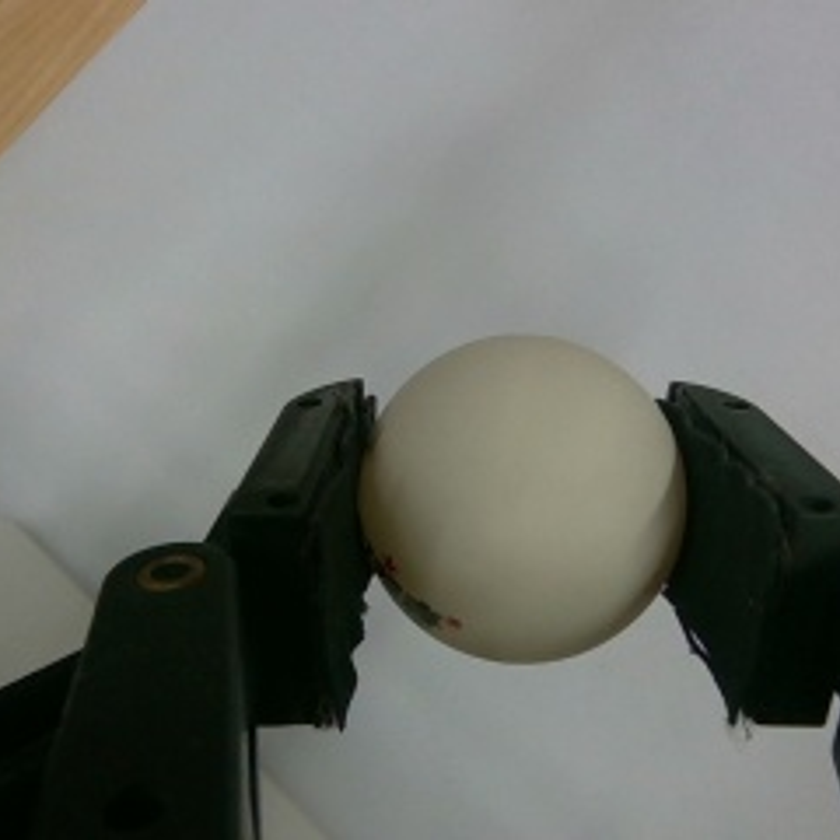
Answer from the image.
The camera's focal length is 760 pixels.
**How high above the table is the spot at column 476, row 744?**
About 0.0 cm.

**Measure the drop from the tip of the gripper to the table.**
About 13.4 cm.

